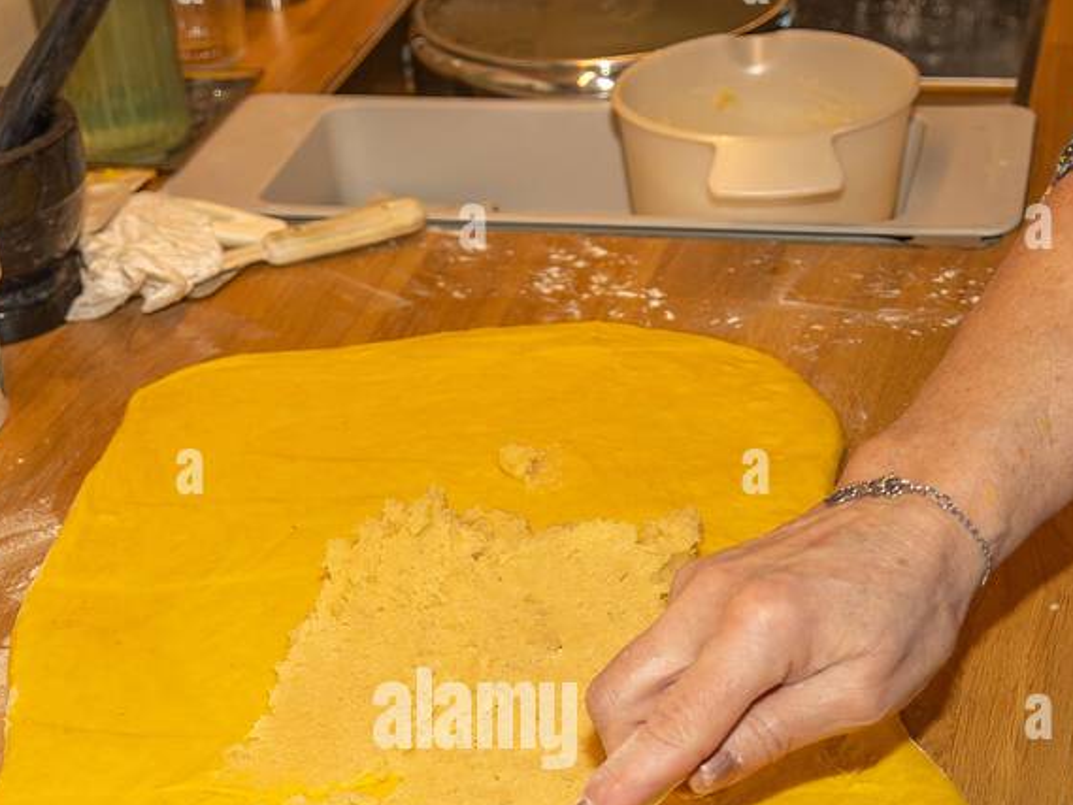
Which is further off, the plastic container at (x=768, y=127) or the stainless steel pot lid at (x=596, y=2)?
the stainless steel pot lid
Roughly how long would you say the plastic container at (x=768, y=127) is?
0.16m
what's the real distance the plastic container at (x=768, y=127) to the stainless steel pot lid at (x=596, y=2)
0.32m
